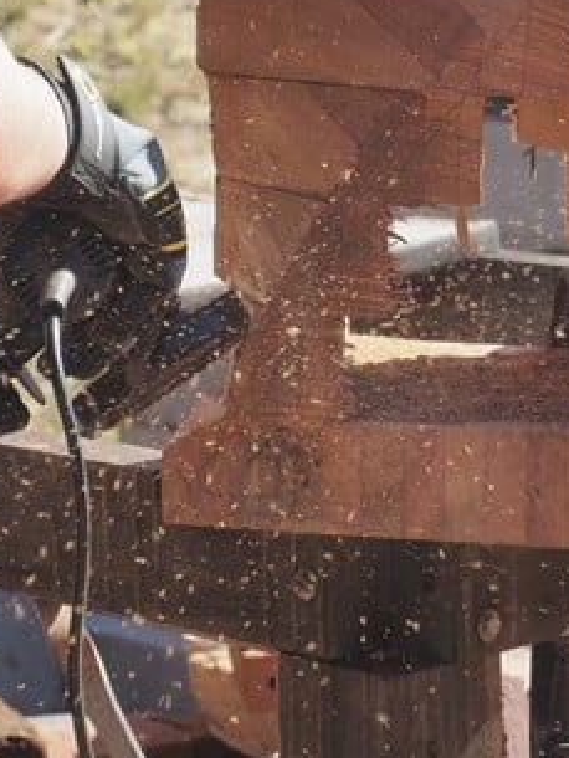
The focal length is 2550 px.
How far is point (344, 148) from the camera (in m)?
2.12
